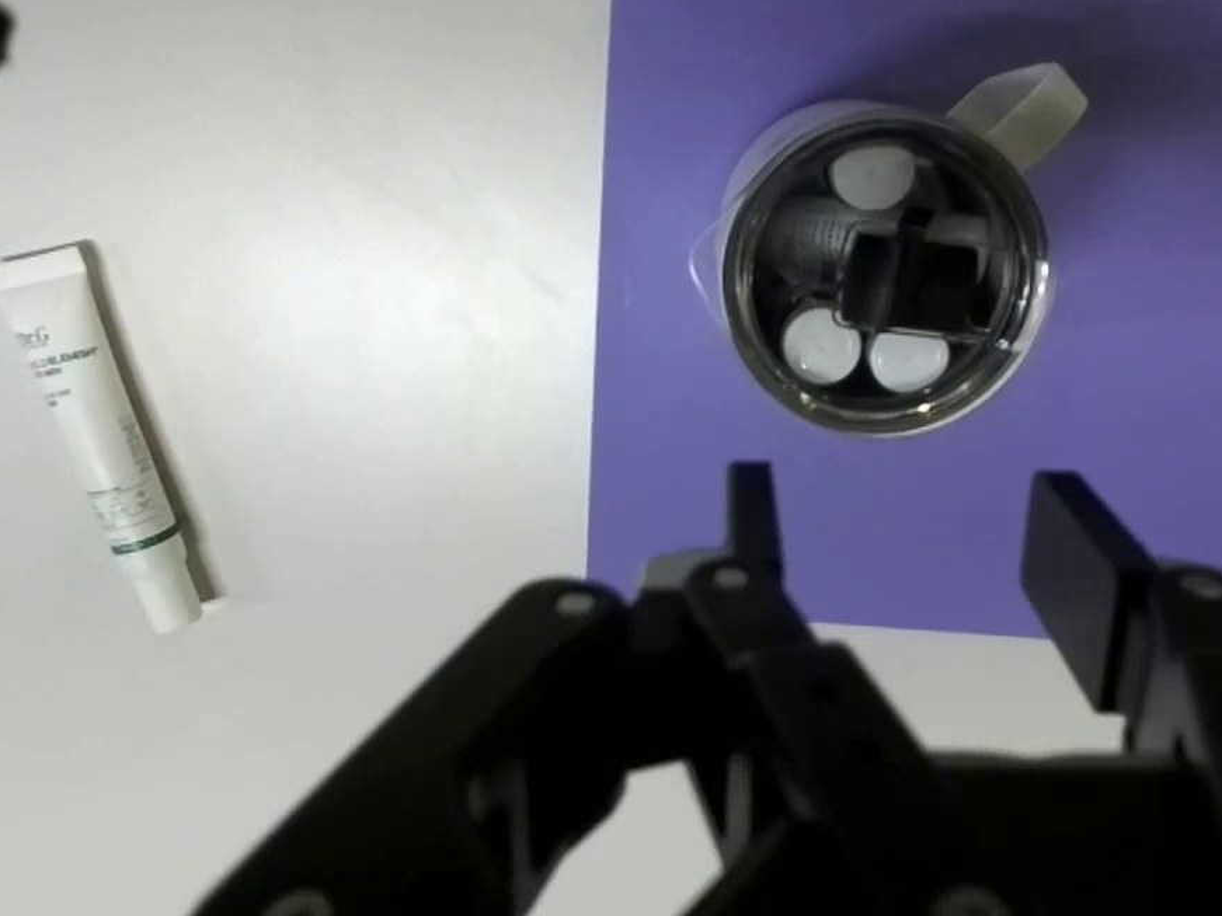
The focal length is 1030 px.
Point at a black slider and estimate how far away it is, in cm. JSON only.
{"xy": [911, 284], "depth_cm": 26.9}
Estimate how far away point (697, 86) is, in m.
0.34
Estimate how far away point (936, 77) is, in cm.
34.1
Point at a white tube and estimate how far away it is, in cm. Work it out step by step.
Position in the image: (97, 411)
Edges: (28, 255), (196, 617)
Size in pixels = sqrt((196 - 28)^2 + (617 - 255)^2) = 399 px
Actual size: about 14.2 cm
Depth = focal length * actual size / size in pixels = 1030 * 14.2 / 399 = 36.7 cm
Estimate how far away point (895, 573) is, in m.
0.40
